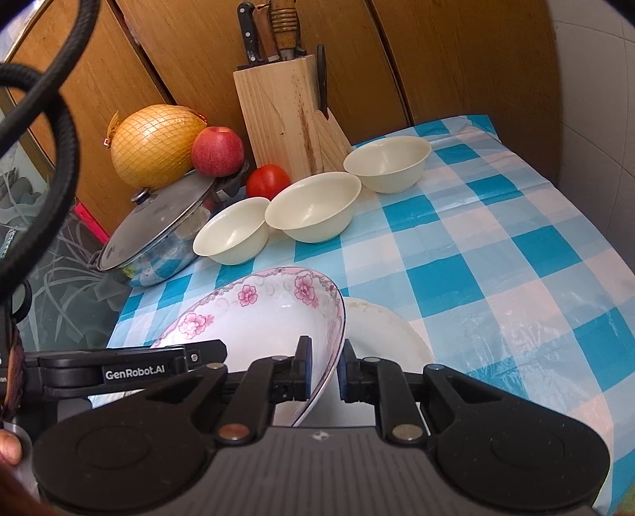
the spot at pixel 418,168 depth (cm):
32.1
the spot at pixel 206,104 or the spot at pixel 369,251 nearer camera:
spot at pixel 369,251
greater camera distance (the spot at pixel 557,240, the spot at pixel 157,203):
spot at pixel 157,203
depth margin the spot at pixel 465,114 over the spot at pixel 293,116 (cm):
6.5
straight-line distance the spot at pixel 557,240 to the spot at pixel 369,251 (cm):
19.9
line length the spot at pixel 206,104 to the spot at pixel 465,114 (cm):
48.0
